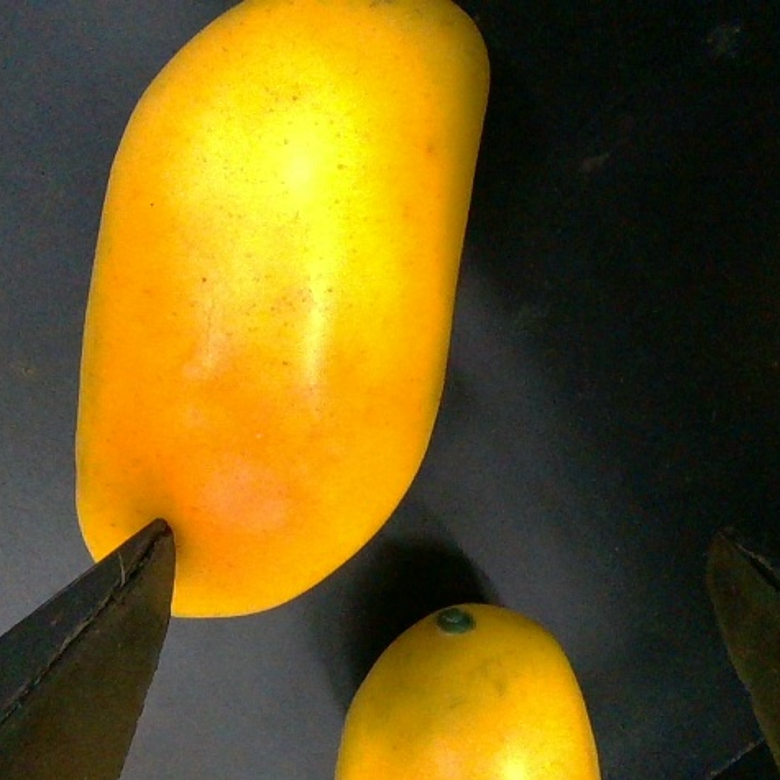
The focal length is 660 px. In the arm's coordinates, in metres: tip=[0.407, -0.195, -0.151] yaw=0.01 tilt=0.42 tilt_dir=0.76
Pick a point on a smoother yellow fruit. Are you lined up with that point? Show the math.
Smoother yellow fruit: at (472, 698)
Going straight down, the gripper lands at: (409, 515)
Error right in the picture ~ 0.016 m
Error up in the picture ~ -0.043 m
Picture right, in the arm's axes = (cos(yaw), sin(yaw)) = (cos(0.01), sin(0.01)) = (1.000, 0.010)
Picture up, in the arm's axes = (-sin(yaw), cos(yaw)) = (-0.010, 1.000)
Move = error right * picture right + error up * picture up = 0.016 * (1.000, 0.010) + (-0.043) * (-0.010, 1.000) = (0.016, -0.043) m
Goal = tip + move = (0.407, -0.195) + (0.016, -0.043) = (0.423, -0.238) m
Distance to move = sqrt(0.016**2 + (-0.043)**2) = 0.046 m
Lined up (within 0.02 m)? 0.046 >= 0.02, so no
